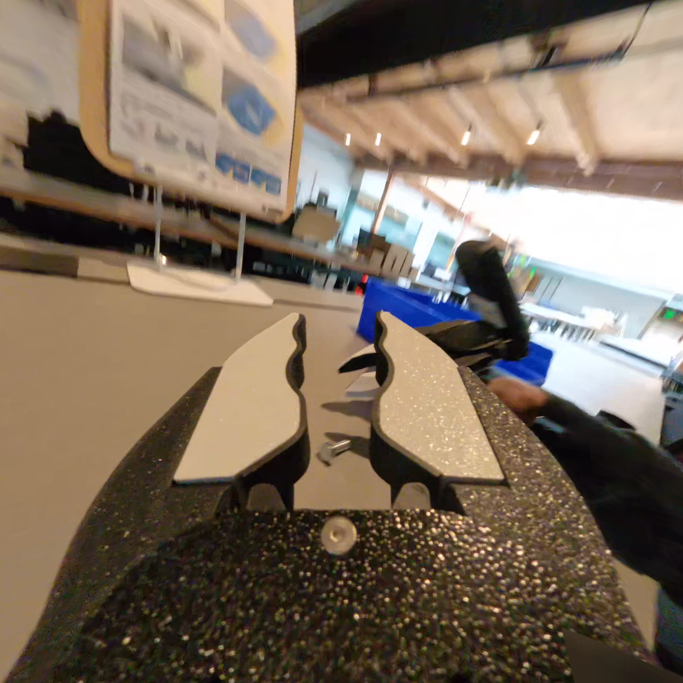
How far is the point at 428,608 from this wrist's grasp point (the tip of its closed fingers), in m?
0.11

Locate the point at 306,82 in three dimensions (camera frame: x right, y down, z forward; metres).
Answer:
(-0.451, -3.295, 3.648)

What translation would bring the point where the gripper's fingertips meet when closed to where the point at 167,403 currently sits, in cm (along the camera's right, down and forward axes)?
(-14.3, 6.0, 9.2)

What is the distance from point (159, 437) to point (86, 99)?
0.56 metres

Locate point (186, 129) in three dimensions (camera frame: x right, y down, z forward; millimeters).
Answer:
(-250, -342, 462)

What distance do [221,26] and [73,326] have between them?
1.766 ft

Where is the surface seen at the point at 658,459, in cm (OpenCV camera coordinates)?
(25.2, 9.4, 22.8)

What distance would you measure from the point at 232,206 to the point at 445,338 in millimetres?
474

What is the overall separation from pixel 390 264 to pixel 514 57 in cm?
299.6

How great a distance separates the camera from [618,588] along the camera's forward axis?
0.05m

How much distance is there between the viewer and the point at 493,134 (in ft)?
15.84

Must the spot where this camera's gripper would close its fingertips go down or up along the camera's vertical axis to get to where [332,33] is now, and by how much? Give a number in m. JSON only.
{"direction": "up", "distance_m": 3.388}

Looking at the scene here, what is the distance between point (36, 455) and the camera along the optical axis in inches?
6.50

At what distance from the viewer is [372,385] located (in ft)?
0.80

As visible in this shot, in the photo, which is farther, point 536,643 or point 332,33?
point 332,33

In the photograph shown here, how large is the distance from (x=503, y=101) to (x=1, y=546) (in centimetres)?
610.6

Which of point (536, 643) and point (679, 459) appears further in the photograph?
point (679, 459)

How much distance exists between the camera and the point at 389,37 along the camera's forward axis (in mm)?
2580

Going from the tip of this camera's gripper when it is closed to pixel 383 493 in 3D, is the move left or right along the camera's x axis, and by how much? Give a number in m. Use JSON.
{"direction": "right", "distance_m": 0.032}

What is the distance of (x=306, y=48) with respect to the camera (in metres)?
3.54

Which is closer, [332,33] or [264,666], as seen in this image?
[264,666]

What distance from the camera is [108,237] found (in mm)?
1676

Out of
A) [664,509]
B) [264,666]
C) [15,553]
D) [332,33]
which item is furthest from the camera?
[332,33]

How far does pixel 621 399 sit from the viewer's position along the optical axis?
900 millimetres

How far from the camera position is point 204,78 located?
0.46 metres

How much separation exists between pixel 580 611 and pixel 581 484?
28.4 cm

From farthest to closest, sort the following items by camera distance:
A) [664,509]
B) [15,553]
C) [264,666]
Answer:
[664,509], [15,553], [264,666]
